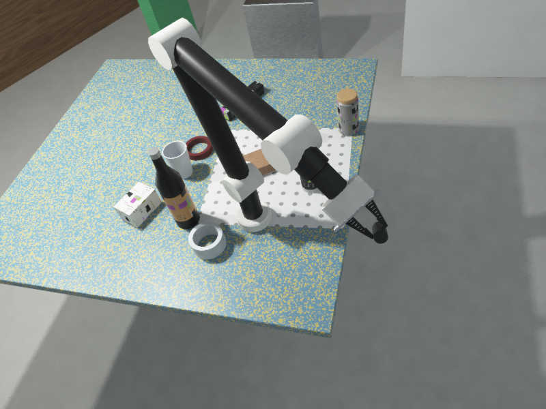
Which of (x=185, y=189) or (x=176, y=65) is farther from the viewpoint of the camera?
(x=185, y=189)

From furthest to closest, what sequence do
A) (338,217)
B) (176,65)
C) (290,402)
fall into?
(290,402) → (176,65) → (338,217)

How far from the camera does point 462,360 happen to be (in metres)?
1.761

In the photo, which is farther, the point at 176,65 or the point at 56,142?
the point at 56,142

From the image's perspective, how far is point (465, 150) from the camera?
7.974 feet

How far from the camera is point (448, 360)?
1.768 m

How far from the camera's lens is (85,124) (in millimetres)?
1836

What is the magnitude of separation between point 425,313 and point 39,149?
1704mm

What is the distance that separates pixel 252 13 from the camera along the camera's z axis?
271.9cm

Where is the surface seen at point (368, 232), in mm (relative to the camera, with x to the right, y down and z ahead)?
(184, 55, 876)

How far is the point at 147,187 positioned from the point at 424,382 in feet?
4.140

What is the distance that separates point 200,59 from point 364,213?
4.963 ft

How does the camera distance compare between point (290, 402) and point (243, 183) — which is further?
point (290, 402)

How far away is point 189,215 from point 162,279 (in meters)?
0.205

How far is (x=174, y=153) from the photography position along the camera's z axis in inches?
60.19

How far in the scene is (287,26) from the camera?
2.727 meters

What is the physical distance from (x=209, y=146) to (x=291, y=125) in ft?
2.643

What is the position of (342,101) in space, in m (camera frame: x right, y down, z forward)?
(0.220, -0.326, 1.435)

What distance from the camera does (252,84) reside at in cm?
175.1

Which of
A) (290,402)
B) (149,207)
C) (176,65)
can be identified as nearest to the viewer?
(176,65)

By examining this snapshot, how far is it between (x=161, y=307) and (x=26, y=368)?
3.989ft

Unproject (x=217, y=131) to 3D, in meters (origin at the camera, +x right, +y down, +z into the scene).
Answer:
(-0.137, -0.179, 1.117)

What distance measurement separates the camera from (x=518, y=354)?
5.708 feet
